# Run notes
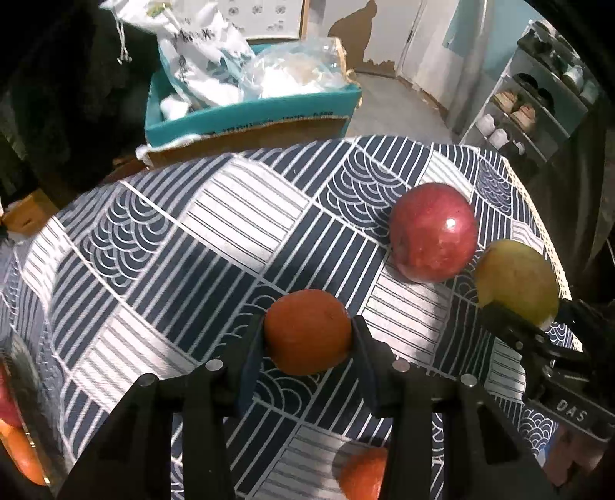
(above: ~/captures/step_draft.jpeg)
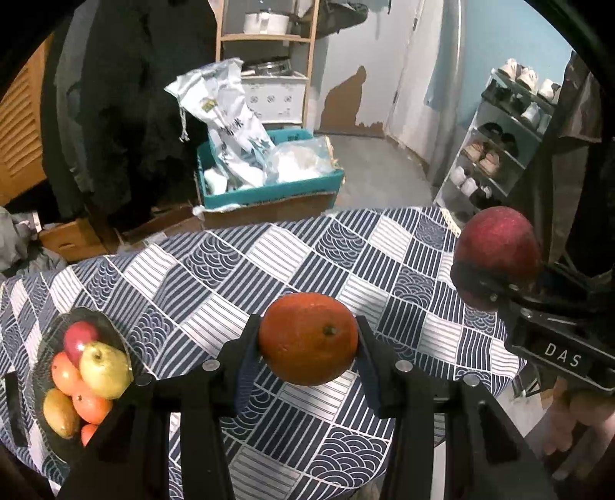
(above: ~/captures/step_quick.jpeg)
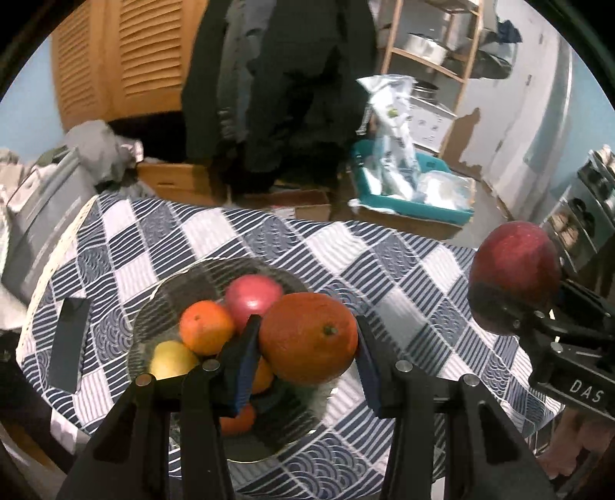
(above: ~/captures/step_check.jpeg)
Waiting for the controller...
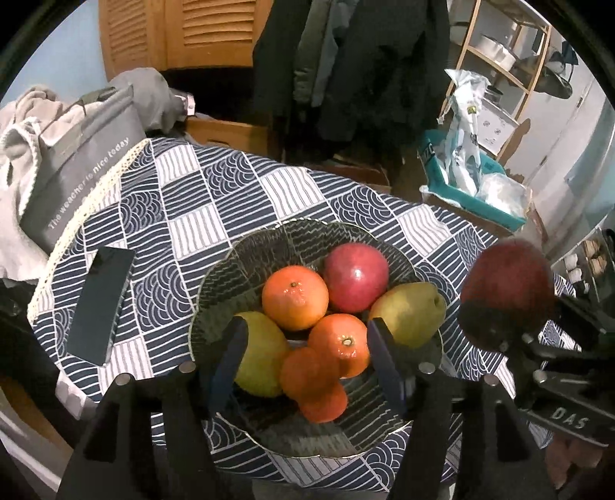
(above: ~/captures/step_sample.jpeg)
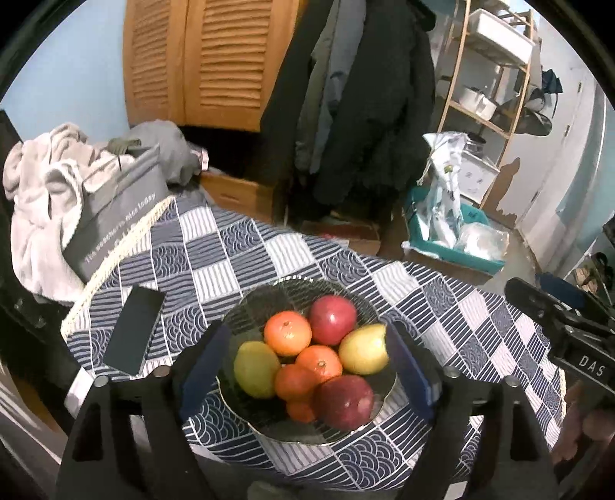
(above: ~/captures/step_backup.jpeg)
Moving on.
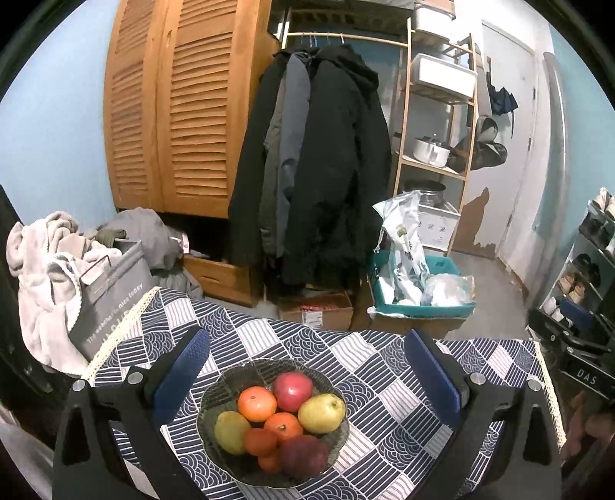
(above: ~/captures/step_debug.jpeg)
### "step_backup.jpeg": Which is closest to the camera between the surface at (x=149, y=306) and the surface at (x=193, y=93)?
surface at (x=149, y=306)

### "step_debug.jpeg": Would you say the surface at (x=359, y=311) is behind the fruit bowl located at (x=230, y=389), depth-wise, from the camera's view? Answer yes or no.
yes

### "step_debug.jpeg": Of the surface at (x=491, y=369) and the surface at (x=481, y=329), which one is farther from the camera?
surface at (x=481, y=329)

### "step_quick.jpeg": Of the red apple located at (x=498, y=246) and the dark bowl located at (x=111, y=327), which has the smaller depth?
red apple

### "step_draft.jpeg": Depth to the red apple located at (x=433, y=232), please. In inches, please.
5

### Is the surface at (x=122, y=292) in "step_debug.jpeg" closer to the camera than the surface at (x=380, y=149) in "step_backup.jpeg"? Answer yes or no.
yes

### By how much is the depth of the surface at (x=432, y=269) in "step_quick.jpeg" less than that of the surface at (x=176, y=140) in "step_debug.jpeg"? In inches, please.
11

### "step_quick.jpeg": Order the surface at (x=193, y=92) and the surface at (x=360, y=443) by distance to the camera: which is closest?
surface at (x=360, y=443)

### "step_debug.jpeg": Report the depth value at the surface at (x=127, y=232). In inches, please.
26

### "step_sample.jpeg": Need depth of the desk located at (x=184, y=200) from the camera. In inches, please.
12

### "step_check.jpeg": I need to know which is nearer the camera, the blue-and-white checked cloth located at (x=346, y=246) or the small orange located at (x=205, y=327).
small orange

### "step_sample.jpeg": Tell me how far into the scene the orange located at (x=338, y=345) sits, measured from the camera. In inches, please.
8

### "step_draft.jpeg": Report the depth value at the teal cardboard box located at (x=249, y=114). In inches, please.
11

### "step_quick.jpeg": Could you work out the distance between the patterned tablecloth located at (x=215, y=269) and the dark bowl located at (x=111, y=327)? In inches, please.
7

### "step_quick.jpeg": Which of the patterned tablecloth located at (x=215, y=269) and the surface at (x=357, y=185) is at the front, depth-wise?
patterned tablecloth located at (x=215, y=269)

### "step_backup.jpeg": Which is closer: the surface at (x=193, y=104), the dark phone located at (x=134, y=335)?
dark phone located at (x=134, y=335)

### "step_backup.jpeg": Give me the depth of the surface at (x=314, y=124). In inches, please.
21

